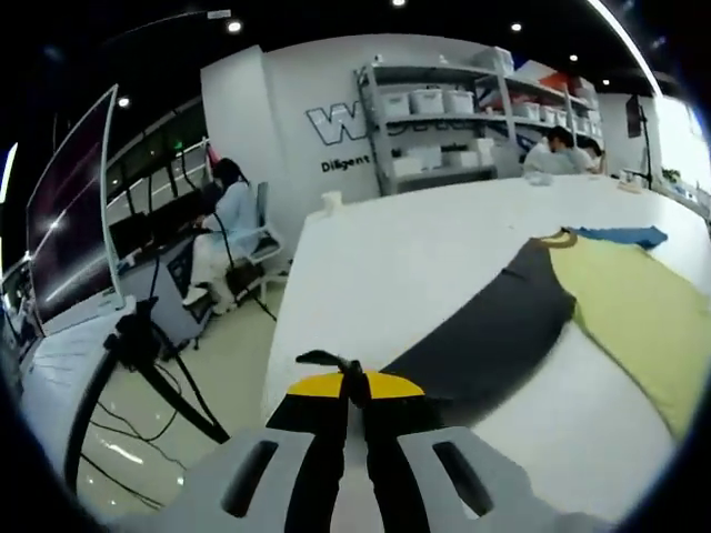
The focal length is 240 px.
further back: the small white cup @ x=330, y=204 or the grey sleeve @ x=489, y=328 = small white cup
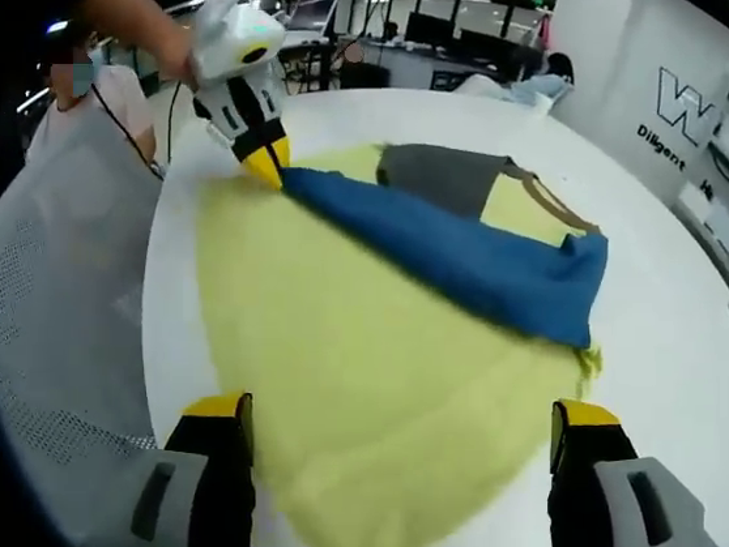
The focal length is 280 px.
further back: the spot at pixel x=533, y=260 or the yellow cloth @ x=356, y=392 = spot at pixel x=533, y=260
